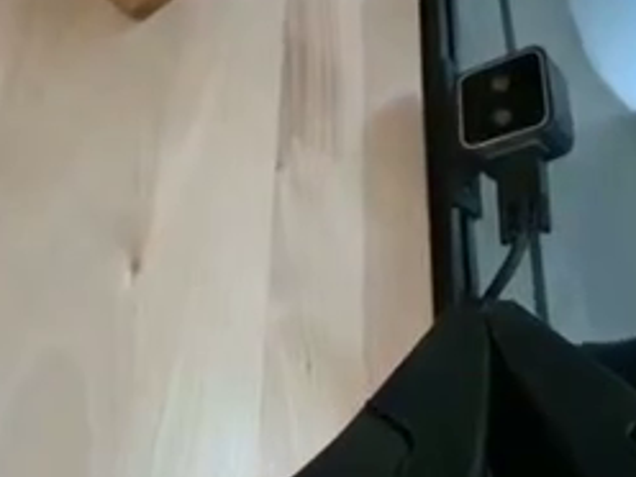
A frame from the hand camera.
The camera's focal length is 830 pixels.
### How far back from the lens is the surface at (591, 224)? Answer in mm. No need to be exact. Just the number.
2729

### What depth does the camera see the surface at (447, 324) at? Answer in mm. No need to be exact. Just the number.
95

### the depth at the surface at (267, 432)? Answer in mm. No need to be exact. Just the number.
262

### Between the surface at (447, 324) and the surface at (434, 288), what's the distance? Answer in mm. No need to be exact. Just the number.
268

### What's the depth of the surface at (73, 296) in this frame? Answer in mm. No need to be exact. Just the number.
224

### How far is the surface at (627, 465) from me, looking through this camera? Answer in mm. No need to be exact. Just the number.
63

